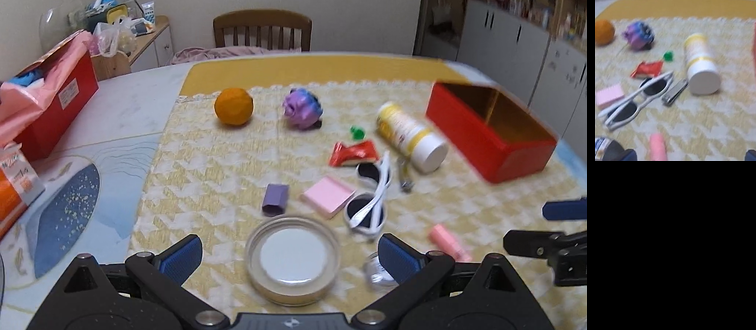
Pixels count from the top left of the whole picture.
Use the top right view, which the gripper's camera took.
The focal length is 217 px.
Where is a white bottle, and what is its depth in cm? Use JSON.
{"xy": [701, 65], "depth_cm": 28.8}
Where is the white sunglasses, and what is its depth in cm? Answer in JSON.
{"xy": [638, 100], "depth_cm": 30.9}
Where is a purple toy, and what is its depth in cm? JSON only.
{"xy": [638, 36], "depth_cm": 37.6}
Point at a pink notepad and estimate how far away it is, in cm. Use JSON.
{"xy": [609, 95], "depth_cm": 31.2}
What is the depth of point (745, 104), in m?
0.294
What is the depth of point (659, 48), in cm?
40.5
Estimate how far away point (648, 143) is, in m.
0.256
